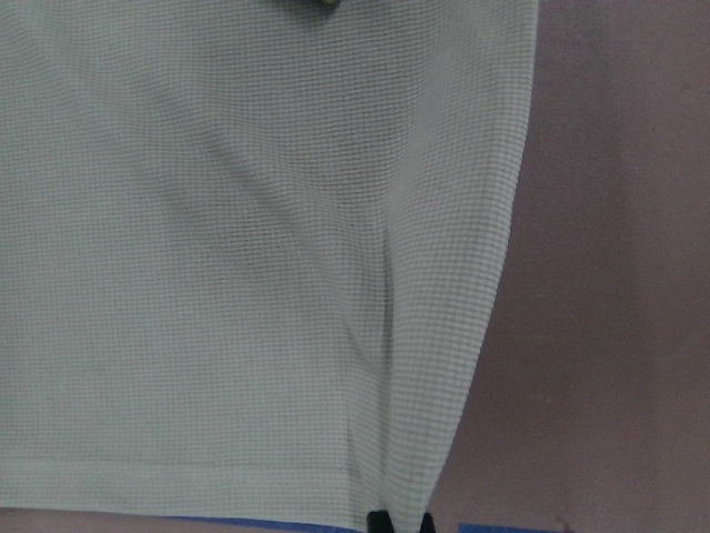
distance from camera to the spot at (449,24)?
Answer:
19.0 cm
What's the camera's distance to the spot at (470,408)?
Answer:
19.9 cm
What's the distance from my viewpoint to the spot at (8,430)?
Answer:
22.0 cm
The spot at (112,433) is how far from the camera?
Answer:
21.4 cm
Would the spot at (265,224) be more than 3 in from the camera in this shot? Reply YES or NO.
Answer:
YES
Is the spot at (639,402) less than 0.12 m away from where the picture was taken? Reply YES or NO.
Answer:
NO
